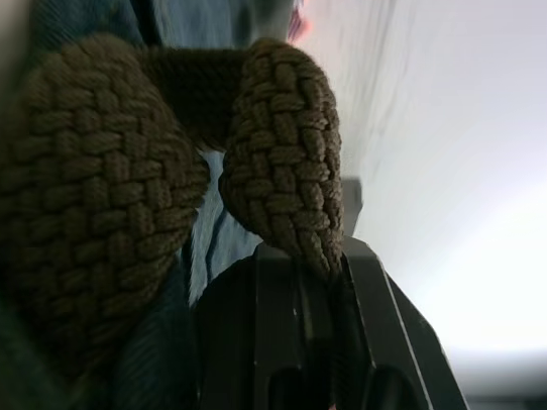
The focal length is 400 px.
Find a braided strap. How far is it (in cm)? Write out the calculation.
Location: (280, 180)
Opposite edges: (224, 159), (339, 159)
Span in pixels = 339 − 224 = 115 px
Real span ≈ 2.2 cm
Distance = focal length × real span / span in pixels = 400 × 2.2 / 115 = 7.7 cm
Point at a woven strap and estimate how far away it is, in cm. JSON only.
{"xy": [98, 181], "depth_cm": 6.3}
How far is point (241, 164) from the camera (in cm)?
7.4
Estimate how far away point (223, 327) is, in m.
0.06
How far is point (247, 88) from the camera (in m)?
0.08
